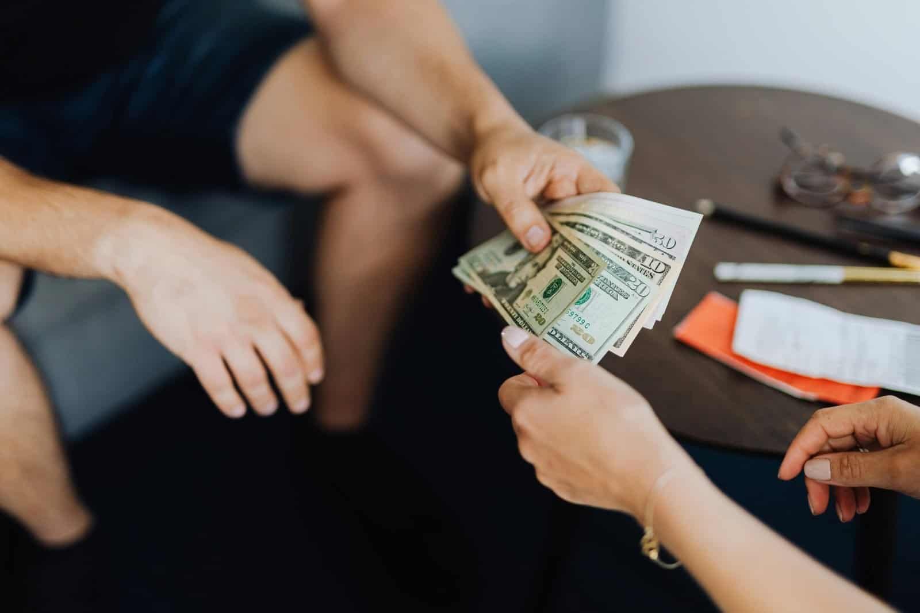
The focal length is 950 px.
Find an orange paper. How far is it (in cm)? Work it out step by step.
Pixel: (719, 346)
Edge pixels: (685, 317), (858, 401)
Span in the image = √((858 − 685)² + (401 − 317)²) = 192 px
True span ≈ 14.8 cm
Distance from the camera = focal length × true span ÷ span in the image = 950 × 14.8 ÷ 192 = 73.2 cm
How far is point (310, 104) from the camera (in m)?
0.990
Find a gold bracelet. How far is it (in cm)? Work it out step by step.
Pixel: (650, 519)
Edge pixels: (654, 562), (662, 473)
Span in the image = √((662 − 654)² + (562 − 473)²) = 89 px
True span ≈ 5.6 cm
Distance from the camera = focal length × true span ÷ span in the image = 950 × 5.6 ÷ 89 = 59.8 cm
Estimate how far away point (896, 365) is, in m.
0.702
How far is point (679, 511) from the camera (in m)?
0.569
